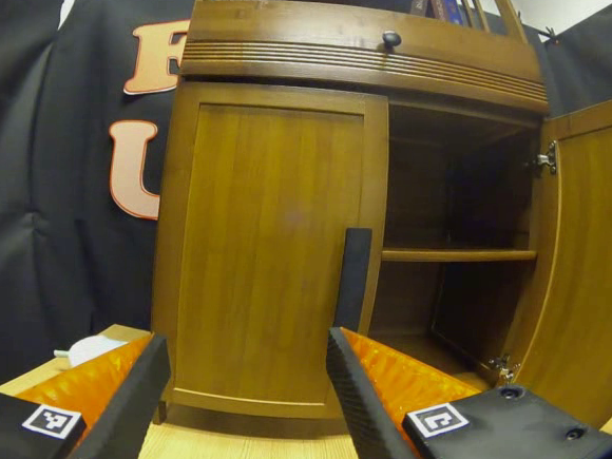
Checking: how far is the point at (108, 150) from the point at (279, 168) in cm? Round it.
74 centimeters.
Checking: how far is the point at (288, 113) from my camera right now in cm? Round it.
40 centimeters.
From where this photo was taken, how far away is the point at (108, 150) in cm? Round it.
86 centimeters.
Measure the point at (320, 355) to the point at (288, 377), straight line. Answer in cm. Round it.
6 centimeters.
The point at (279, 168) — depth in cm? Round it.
41 centimeters.
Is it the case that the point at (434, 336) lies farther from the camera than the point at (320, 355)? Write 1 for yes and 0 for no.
1
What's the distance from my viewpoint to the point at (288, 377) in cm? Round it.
43 centimeters.
